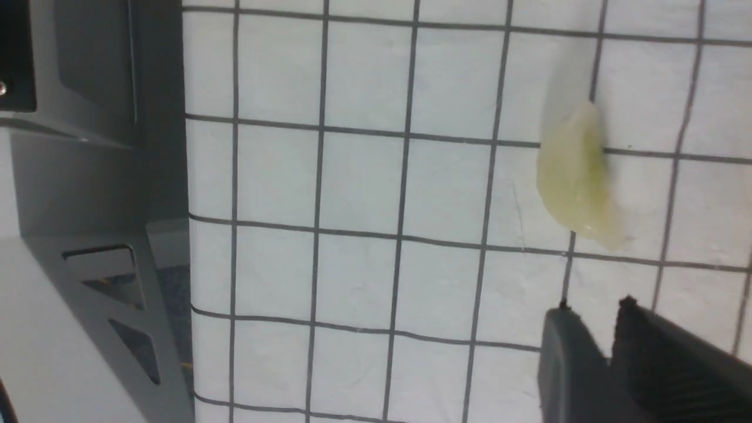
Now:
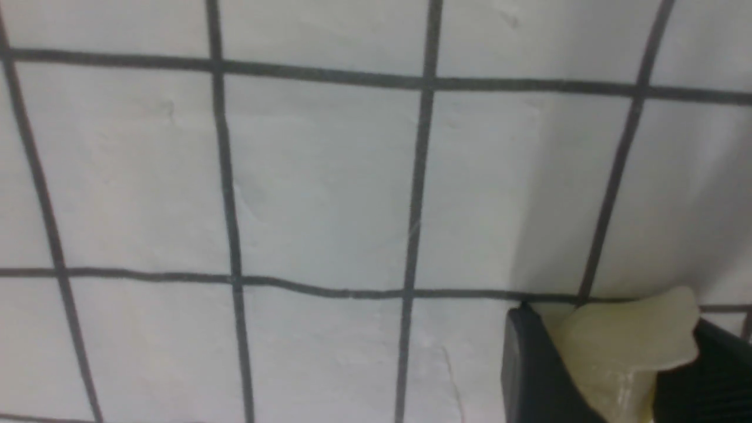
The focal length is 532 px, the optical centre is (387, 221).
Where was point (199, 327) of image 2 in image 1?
[379, 168]
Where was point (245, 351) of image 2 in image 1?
[401, 184]
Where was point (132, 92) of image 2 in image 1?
[373, 43]
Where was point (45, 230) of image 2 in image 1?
[317, 109]
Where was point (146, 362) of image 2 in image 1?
[348, 189]
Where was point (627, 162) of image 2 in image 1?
[595, 81]
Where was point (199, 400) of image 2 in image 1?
[371, 216]
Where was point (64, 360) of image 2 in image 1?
[306, 187]
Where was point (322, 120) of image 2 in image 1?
[454, 57]
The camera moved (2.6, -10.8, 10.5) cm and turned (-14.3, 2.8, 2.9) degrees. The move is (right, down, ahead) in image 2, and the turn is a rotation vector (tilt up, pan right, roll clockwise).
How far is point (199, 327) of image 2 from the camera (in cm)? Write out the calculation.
Same point in image 1: (379, 168)
Lens distortion: small
Without the rotation = (379, 168) rotated by (14.3, -2.8, -2.9) degrees = (345, 28)
Shift in y = 28 - 327 = -299 px
Pixels from centre = 28 - 221 = -193 px
Depth = (focal length * move down - pixels from centre * move ahead) / shift = (532 * (-10.8) - (-193) * 10.5) / (-299) = (-5745.6 - (-2026.5)) / (-299) = -3719.1 / (-299) = 12.4 cm
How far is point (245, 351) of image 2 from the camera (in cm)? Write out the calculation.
Same point in image 1: (401, 184)
Lens distortion: small
Without the rotation = (401, 184) rotated by (14.3, -2.8, -2.9) degrees = (369, 45)
Shift in y = 45 - 351 = -306 px
Pixels from centre = 45 - 221 = -176 px
Depth = (focal length * move down - pixels from centre * move ahead) / shift = (532 * (-10.8) - (-176) * 10.5) / (-306) = (-5745.6 - (-1848)) / (-306) = -3897.6 / (-306) = 12.7 cm
